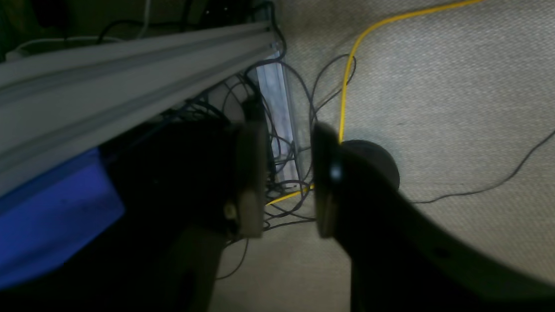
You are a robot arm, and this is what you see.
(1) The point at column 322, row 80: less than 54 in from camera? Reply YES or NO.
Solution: YES.
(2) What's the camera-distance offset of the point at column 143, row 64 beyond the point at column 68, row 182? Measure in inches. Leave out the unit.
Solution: 2.8
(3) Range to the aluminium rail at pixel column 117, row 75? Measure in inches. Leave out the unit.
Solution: 8.0
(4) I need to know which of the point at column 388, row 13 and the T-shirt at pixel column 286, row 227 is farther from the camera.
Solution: Not in view.
